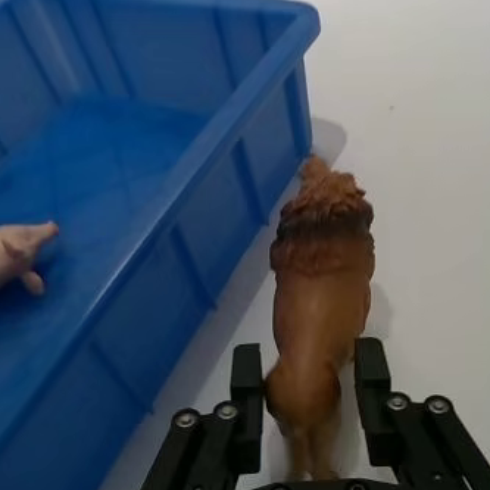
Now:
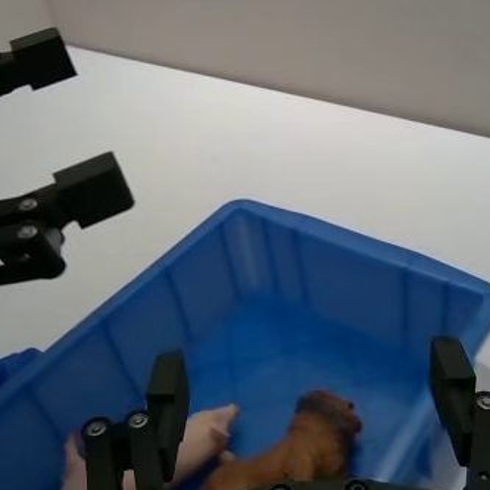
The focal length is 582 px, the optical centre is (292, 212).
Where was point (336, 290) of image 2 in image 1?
[155, 65]
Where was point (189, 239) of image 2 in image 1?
out of view
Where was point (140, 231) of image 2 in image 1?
out of view
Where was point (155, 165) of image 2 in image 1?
out of view
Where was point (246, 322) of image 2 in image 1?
[67, 125]
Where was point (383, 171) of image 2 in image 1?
out of view
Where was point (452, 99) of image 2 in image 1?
out of view
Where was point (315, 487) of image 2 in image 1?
on the gripper
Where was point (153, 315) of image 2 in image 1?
out of view
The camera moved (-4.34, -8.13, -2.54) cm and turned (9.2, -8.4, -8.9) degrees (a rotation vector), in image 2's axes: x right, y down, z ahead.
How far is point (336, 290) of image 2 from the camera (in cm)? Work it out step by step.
Match in image 1: (155, 65)
Lens distortion: small
Corrected for the turn = (155, 65) rotated by (-9.2, 8.4, 8.9) degrees = (261, 151)
Disparity in y = 151 - 290 = -139 px
Pixels from centre = 151 - 212 = -61 px
Depth = (focal length * move down - pixels from centre * move ahead) / disparity = (582 * (-8.13) - (-61) * (-2.54)) / (-139) = (-4731.66 - 154.94) / (-139) = -4886.6 / (-139) = 35.2 cm
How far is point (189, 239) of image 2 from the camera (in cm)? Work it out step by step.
Match in image 1: out of view, so can't triangulate
Depth by eye ~ 34.2 cm
